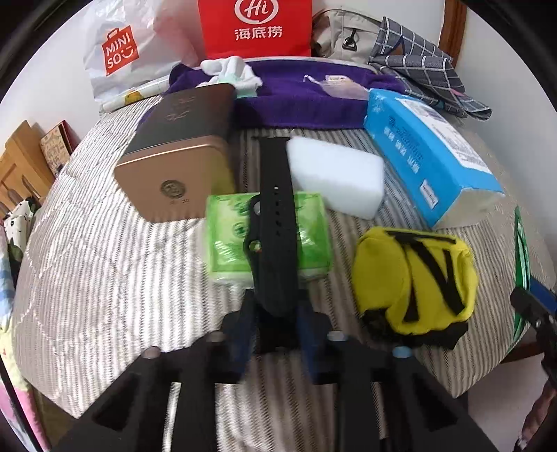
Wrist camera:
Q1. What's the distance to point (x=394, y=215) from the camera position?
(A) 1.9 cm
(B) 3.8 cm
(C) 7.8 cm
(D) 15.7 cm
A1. D

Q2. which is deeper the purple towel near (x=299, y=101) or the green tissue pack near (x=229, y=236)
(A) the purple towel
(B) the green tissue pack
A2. A

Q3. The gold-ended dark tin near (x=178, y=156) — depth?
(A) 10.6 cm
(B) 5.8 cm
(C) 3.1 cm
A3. A

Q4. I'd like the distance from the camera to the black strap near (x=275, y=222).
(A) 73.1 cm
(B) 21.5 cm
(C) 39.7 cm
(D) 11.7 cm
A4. D

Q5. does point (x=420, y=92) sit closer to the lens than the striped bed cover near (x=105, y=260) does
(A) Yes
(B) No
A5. B

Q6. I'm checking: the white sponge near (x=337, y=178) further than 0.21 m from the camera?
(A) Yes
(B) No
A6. B

